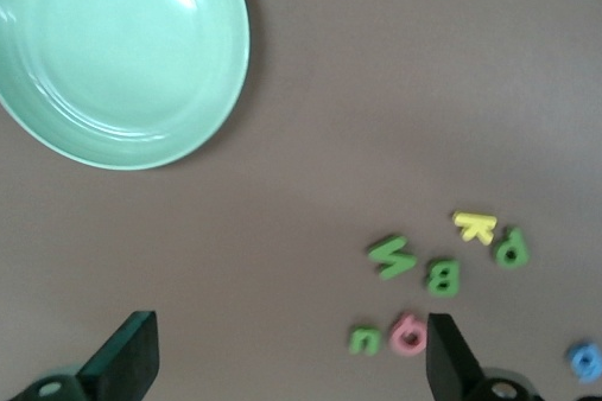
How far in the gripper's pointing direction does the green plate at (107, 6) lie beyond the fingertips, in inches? 7.5 in.
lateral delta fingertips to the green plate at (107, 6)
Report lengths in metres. Left by 0.148 m.
